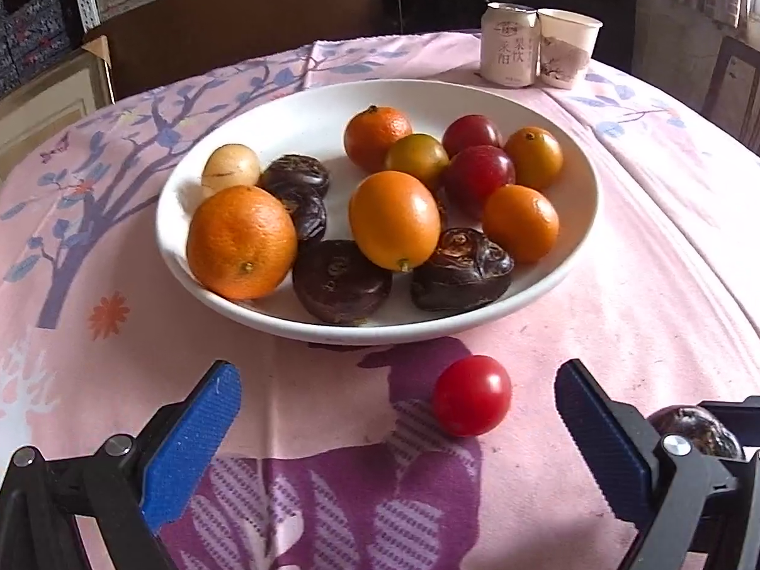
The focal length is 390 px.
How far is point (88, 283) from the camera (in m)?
0.193
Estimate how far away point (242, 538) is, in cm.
10.5
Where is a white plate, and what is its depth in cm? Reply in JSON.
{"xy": [306, 122], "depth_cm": 29.0}
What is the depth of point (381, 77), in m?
0.400
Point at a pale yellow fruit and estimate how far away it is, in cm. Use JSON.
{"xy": [232, 165], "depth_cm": 19.8}
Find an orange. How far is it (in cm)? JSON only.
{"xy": [243, 239], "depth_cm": 13.5}
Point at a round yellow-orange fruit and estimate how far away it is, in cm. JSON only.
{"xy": [393, 213], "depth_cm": 14.1}
